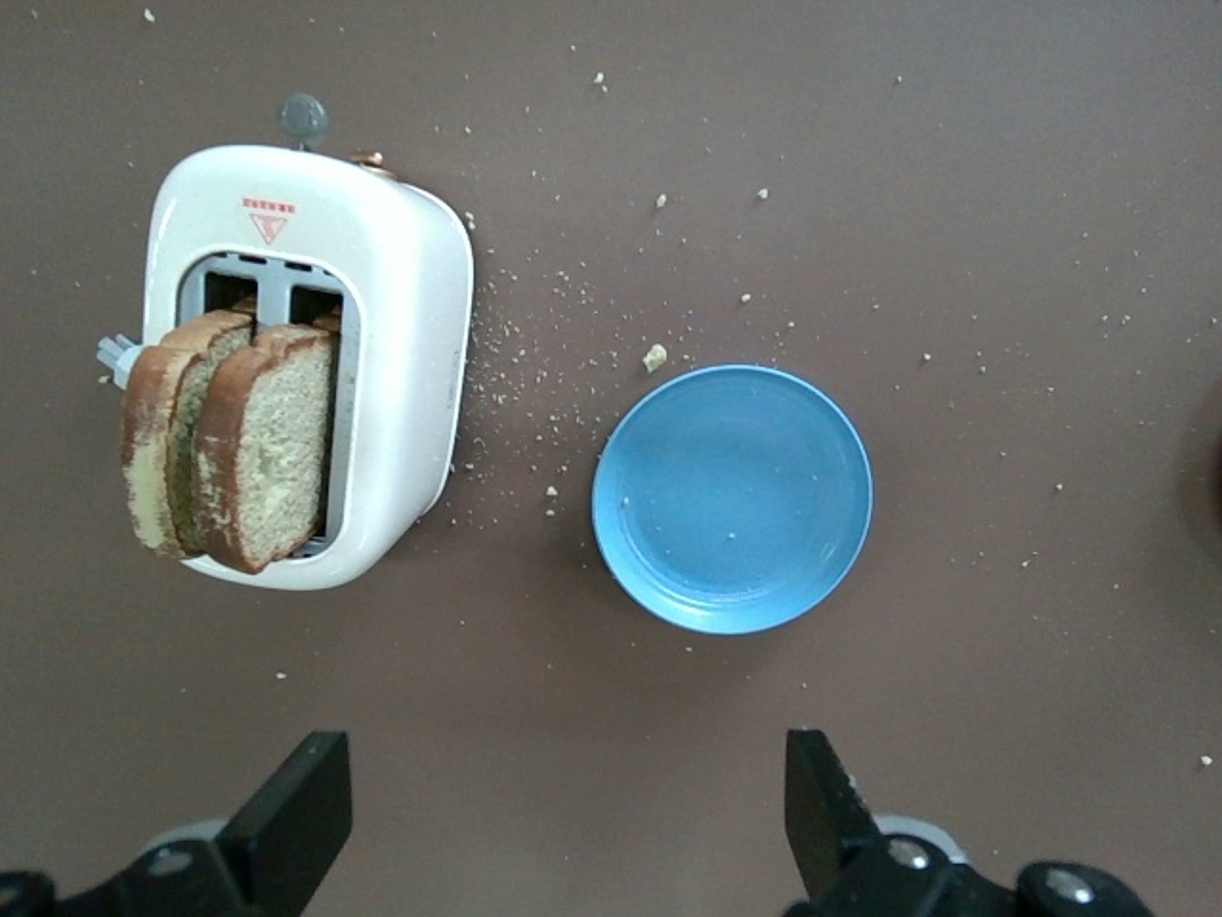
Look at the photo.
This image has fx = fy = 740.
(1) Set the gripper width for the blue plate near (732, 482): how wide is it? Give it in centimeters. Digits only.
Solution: 19.5
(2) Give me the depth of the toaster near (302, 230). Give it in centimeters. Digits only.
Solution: 34.1
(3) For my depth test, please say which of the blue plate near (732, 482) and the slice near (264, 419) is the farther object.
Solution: blue plate
